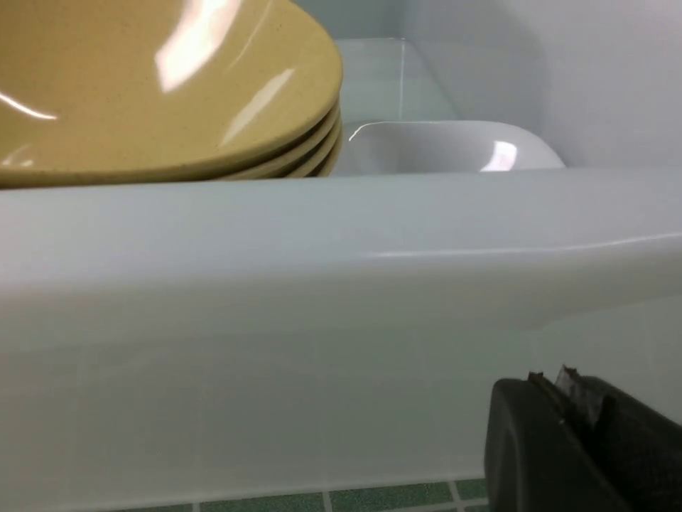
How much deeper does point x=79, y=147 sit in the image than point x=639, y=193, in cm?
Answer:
My estimate is 15.4 centimeters.
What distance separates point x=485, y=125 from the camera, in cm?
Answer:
Looks like 35.3 centimeters.
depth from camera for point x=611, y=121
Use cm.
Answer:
Estimated at 32.5 centimeters.
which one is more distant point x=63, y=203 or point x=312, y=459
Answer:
Point x=312, y=459 is the more distant one.
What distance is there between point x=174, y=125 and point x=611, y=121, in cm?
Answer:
Looks like 21.6 centimeters.
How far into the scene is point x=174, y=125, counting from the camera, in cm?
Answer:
The depth is 32.0 centimeters.
